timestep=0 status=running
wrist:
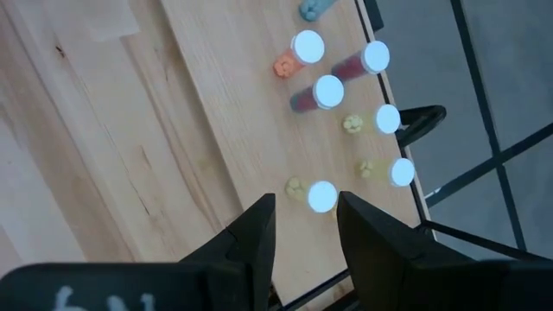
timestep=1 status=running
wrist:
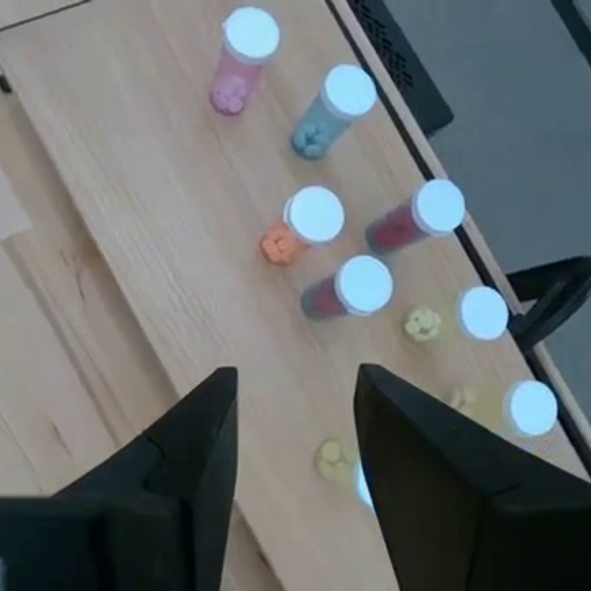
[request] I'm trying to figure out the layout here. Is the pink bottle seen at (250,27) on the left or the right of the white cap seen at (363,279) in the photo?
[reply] Left
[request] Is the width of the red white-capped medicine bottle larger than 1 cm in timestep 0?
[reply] Yes
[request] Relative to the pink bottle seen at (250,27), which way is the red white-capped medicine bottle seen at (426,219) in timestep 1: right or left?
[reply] Right
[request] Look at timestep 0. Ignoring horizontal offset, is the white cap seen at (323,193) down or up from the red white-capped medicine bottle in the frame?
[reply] Down
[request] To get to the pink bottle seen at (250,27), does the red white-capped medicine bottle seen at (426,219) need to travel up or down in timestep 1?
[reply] Up
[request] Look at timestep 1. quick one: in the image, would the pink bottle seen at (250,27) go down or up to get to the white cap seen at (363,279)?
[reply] Down
